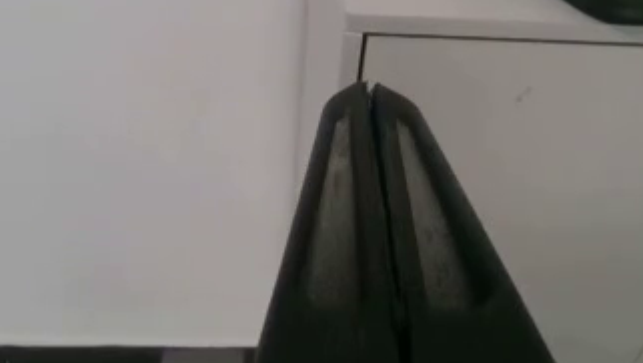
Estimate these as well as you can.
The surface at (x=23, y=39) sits 566 millimeters from the camera.
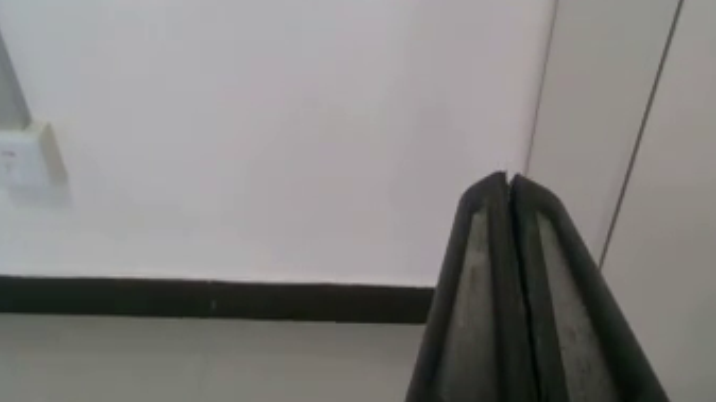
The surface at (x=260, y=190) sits 788 millimeters from the camera.
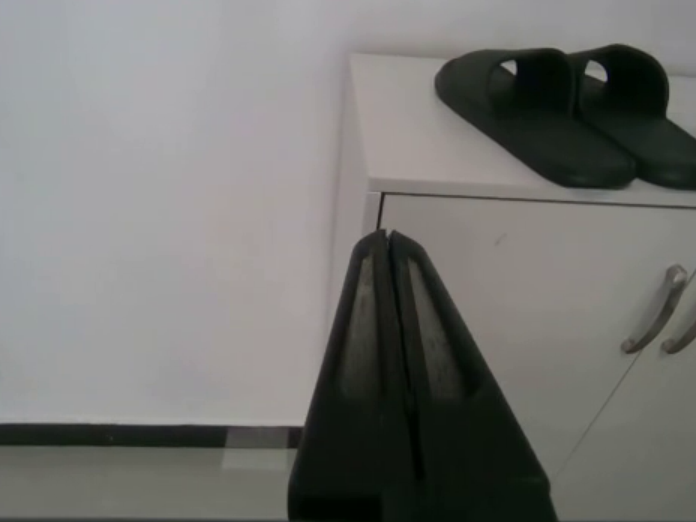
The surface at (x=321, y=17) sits 481 millimeters from the camera.
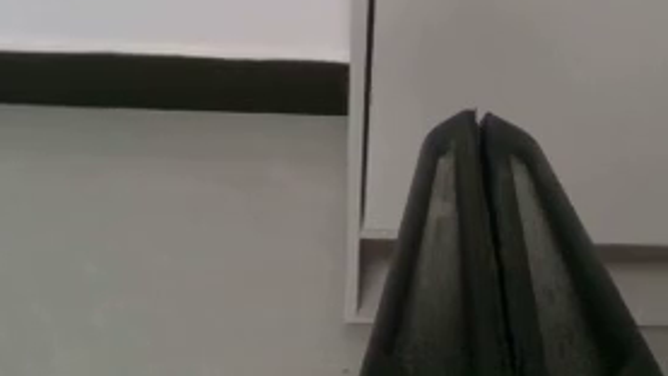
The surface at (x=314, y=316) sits 658 millimeters from the camera.
